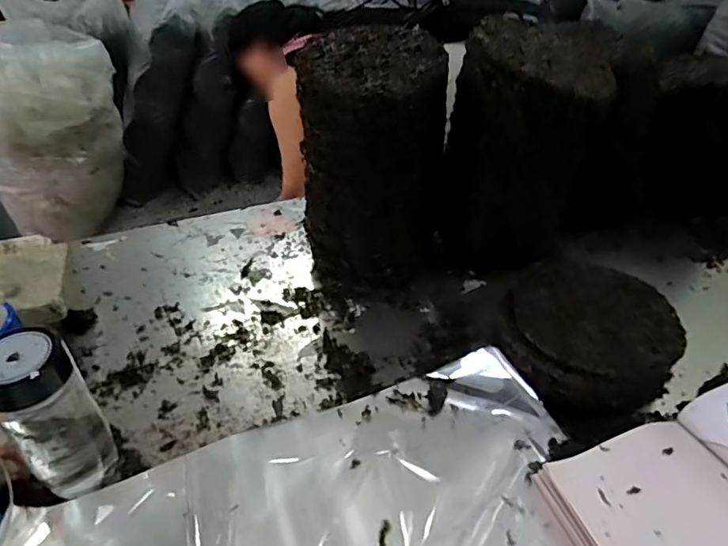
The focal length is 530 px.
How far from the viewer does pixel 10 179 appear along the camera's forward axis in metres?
1.898

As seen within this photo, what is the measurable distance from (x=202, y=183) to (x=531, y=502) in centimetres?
224.4

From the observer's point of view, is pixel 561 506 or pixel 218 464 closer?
pixel 561 506

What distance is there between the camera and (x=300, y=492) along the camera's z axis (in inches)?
20.77

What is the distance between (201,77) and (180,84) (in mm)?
88

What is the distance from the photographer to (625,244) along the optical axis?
87.2 cm

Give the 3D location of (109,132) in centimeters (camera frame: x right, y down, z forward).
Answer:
(-98.4, -54.3, 203.8)

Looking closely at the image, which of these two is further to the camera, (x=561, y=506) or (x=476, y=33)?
(x=476, y=33)

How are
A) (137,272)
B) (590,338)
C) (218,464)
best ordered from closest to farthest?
(218,464), (590,338), (137,272)

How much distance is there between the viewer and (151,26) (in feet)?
6.611

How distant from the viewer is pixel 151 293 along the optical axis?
79.9 cm

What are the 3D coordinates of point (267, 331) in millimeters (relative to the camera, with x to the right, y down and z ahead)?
(-134, 80, 729)

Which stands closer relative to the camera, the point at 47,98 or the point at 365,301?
the point at 365,301

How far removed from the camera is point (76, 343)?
722mm

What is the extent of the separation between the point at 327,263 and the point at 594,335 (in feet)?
1.278

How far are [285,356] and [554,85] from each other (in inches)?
18.38

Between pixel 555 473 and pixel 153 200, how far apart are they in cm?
223.0

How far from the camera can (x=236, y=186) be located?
7.801ft

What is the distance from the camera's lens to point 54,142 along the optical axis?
73.67 inches

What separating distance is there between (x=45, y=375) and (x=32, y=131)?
66.42 inches

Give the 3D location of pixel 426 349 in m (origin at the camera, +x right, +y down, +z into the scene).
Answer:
(0.082, 0.101, 0.699)

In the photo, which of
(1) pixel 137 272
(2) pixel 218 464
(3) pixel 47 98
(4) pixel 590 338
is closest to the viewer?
(2) pixel 218 464

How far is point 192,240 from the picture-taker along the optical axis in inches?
35.79
